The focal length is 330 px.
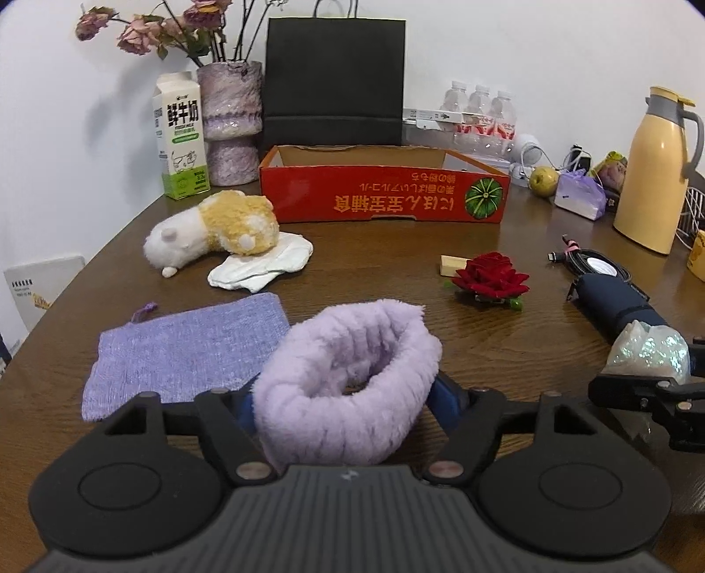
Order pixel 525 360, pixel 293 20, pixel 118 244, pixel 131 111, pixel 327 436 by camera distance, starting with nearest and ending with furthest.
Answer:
pixel 327 436 < pixel 525 360 < pixel 118 244 < pixel 293 20 < pixel 131 111

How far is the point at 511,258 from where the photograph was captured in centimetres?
32.9

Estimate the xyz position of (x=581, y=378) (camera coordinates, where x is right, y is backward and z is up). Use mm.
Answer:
(158, -179, -58)

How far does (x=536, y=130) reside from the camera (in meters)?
0.680

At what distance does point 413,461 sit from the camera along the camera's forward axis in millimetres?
138

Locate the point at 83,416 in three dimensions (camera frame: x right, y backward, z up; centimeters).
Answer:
(-14.8, -12.7, -6.8)

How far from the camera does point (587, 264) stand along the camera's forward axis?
29.4 centimetres

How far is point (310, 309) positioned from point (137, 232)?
316 millimetres

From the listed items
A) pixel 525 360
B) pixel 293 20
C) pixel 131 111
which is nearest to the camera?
pixel 525 360

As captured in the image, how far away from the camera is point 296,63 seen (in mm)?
469

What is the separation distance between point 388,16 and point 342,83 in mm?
234

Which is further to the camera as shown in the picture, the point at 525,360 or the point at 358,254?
the point at 358,254

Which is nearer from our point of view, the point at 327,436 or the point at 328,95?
the point at 327,436

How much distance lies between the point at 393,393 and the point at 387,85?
22.50 inches

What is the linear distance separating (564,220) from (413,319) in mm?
502

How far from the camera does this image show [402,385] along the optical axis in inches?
4.42

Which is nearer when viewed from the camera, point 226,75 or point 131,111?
point 226,75

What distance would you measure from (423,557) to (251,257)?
279mm

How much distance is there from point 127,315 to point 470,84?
0.781m

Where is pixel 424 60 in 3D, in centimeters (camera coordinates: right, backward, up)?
(16.0, -57.4, 51.0)

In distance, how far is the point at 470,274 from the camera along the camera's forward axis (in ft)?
0.819

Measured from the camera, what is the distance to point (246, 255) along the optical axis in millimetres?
287

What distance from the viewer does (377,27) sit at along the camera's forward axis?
441 mm
